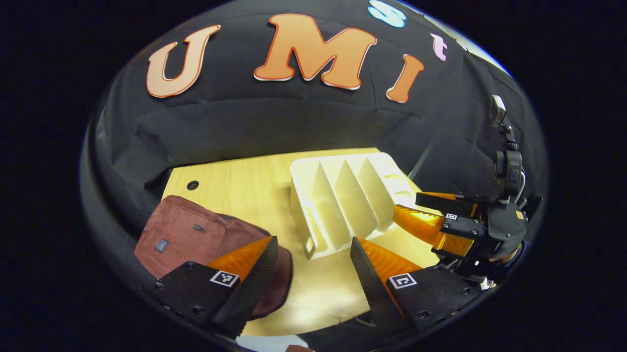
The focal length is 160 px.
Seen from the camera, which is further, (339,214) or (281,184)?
(281,184)

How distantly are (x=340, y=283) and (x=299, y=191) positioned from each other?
307mm

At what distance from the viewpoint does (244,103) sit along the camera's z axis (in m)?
0.42

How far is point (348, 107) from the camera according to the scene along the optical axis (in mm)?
559

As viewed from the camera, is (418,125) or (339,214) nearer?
(339,214)

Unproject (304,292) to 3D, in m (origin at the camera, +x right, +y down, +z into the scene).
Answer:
(-0.021, 0.330, 0.298)

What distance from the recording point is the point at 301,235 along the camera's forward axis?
1.321 feet

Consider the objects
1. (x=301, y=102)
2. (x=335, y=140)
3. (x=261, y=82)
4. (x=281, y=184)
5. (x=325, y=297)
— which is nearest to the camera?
(x=325, y=297)

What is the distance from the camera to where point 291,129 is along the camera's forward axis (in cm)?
59.5

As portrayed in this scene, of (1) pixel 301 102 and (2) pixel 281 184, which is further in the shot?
(2) pixel 281 184

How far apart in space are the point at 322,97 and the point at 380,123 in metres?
0.36

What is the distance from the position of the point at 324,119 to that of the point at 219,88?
0.42m

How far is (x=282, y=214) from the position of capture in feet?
1.58

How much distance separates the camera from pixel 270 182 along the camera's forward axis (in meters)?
0.58

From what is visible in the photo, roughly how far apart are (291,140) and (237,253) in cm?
60.5

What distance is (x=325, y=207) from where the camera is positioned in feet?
1.52

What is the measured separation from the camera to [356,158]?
0.45 metres

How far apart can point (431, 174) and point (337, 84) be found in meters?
1.07

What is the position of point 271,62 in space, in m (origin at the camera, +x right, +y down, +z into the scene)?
(-0.119, -0.378, 0.320)

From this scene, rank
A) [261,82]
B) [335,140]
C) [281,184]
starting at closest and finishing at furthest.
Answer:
1. [261,82]
2. [281,184]
3. [335,140]

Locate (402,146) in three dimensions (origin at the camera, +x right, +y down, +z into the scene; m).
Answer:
(0.604, -0.242, 0.911)

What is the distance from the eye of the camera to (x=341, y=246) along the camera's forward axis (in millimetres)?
379

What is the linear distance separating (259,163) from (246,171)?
0.245 feet
